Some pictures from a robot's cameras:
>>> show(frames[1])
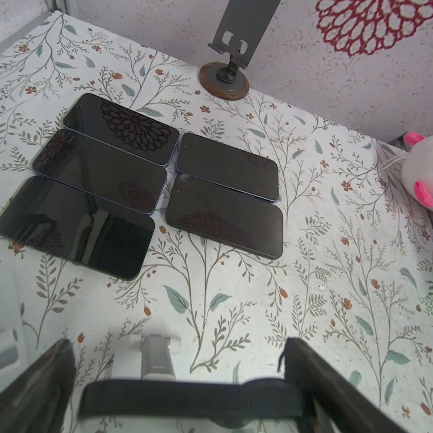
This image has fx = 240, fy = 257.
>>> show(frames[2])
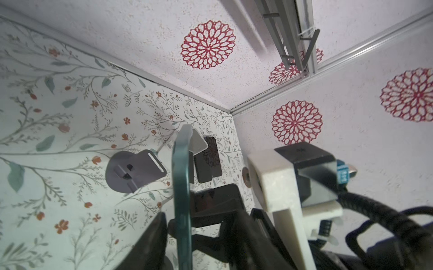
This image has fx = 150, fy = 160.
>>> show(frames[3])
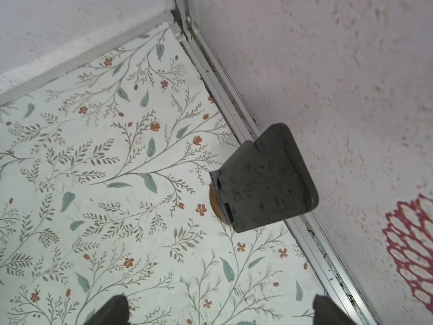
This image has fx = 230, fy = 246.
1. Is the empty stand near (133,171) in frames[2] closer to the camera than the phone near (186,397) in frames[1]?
Nope
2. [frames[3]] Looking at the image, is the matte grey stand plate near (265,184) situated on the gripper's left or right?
Right
